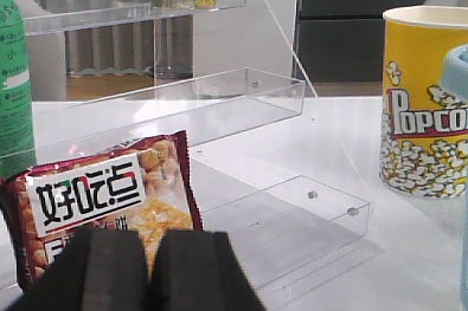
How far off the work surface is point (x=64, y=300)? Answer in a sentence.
Point (x=64, y=300) is 21.4 centimetres above the work surface.
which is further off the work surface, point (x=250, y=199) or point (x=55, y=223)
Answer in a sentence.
The one that's higher is point (x=55, y=223).
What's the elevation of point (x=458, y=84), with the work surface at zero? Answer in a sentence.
Measured up from the work surface, point (x=458, y=84) is at 17.5 centimetres.
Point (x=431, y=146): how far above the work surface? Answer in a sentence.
Point (x=431, y=146) is 5.9 centimetres above the work surface.
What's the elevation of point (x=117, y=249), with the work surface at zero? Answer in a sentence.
Measured up from the work surface, point (x=117, y=249) is at 21.1 centimetres.
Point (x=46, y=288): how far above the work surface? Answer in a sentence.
Relative to the work surface, the height of point (x=46, y=288) is 21.4 centimetres.
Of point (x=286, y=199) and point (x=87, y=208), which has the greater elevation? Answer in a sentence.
The one that's higher is point (x=87, y=208).
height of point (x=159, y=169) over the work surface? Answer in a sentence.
Point (x=159, y=169) is 10.9 centimetres above the work surface.
